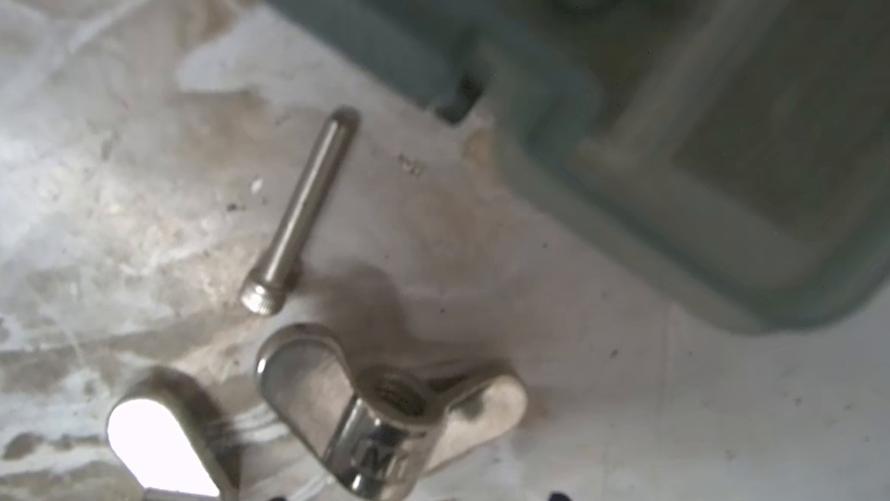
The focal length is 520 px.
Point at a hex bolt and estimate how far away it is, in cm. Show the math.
Pixel: (264, 289)
Edges: (253, 313), (354, 111)
Size in pixels = √((354 - 253)² + (313 - 111)²) = 226 px
Physical size ≈ 4.0 cm
Distance from the camera = focal length · physical size / size in pixels = 520 · 4.0 / 226 = 9.2 cm
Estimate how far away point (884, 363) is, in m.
0.11
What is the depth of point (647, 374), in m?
0.11
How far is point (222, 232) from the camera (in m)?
0.10
